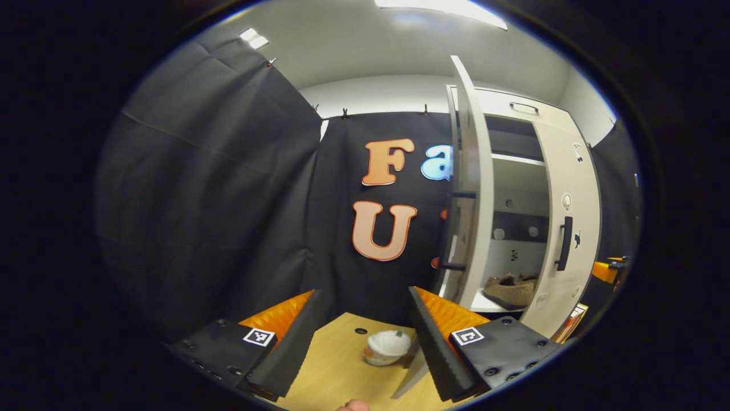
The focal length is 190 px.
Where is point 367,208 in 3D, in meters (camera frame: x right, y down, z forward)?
(0.018, -0.001, 1.021)

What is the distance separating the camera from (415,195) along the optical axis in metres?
0.943

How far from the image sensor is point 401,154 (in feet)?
3.347

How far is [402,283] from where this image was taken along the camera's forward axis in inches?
35.59

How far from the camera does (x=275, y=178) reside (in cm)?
79.7

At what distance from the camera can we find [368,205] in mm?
1024

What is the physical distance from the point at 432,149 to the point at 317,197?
0.743 metres

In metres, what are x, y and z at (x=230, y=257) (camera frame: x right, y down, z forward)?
(-0.536, 0.222, 0.561)

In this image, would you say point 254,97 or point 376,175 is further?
point 376,175

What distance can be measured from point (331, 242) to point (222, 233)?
25.76 inches

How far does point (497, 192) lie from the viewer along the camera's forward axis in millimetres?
599

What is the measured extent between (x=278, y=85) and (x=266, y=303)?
1.263 m

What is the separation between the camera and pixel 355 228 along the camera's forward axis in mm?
1037

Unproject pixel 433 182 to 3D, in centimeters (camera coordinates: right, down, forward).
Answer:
(37.0, -16.0, 91.6)

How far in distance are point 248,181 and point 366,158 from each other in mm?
706

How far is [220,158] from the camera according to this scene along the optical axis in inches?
19.45

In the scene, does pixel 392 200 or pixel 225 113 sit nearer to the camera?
pixel 225 113

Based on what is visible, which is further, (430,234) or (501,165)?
(430,234)

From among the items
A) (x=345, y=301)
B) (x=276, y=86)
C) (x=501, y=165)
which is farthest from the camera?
(x=345, y=301)

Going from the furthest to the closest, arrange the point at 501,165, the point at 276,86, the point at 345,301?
the point at 345,301
the point at 276,86
the point at 501,165

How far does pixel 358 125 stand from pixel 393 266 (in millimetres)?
1086

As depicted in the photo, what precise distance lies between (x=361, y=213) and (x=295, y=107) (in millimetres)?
814

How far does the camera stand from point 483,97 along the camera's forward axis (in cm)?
42.5
